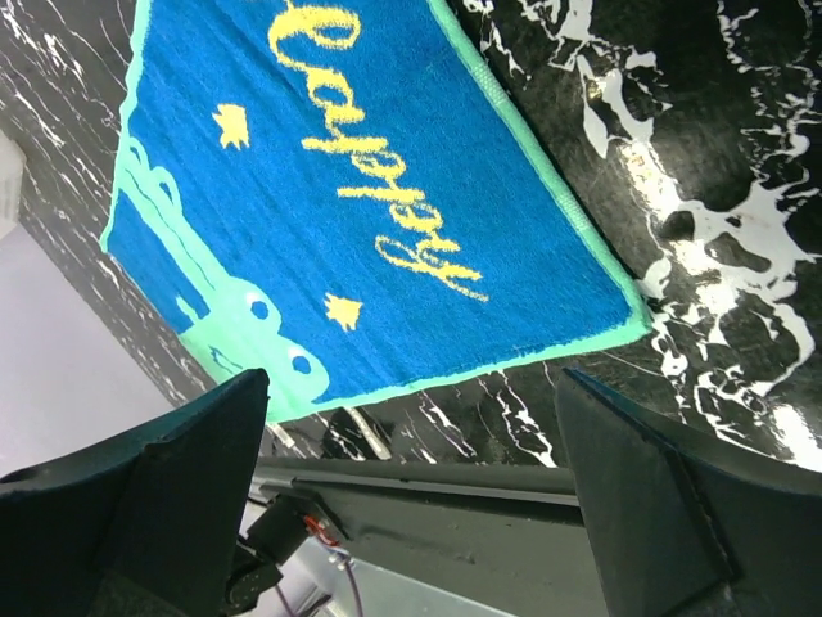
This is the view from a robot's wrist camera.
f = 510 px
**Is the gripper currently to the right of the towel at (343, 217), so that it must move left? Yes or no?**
Yes.

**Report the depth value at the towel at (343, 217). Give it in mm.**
Roughly 252 mm.

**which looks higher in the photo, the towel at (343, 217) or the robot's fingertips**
The towel at (343, 217).

